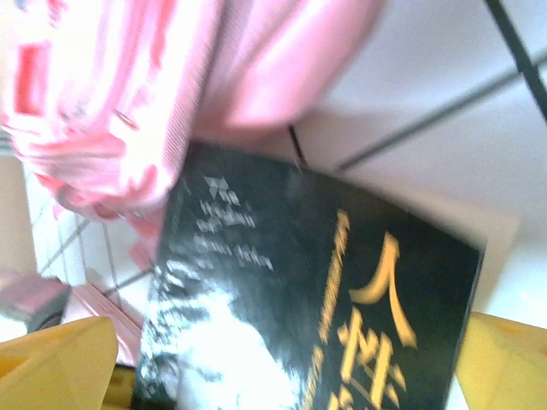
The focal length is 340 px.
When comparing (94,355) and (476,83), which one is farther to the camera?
(476,83)

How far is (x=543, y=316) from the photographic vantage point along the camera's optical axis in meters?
0.111

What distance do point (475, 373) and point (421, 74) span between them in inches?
4.32

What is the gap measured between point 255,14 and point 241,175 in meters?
0.066

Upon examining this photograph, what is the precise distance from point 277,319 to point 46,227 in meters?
0.599

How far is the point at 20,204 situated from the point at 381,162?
2.735ft

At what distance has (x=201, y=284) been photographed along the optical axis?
171 millimetres

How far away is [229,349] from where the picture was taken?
6.70 inches

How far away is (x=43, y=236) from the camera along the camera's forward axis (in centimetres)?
62.2

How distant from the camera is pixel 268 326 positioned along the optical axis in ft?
0.525

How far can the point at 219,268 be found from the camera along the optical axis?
167 mm

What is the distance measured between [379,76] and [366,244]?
74 mm

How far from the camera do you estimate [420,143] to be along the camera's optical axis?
0.136m

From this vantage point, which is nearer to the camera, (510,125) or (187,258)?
(510,125)

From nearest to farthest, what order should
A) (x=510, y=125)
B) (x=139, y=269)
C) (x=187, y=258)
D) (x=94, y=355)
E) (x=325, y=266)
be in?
(x=94, y=355)
(x=510, y=125)
(x=325, y=266)
(x=187, y=258)
(x=139, y=269)

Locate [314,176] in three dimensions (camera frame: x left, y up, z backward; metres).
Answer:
(-0.018, 0.014, -0.146)

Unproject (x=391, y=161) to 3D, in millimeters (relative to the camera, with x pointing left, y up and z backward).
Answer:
(-51, 21, -145)

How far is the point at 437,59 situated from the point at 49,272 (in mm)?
688

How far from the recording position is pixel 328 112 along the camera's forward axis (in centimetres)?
16.6

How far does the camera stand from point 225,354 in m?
0.171

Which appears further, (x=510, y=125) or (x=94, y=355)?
(x=510, y=125)

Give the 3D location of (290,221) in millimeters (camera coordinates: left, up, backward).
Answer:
(-8, -6, -151)

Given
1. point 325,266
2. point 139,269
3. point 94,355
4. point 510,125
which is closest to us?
point 94,355
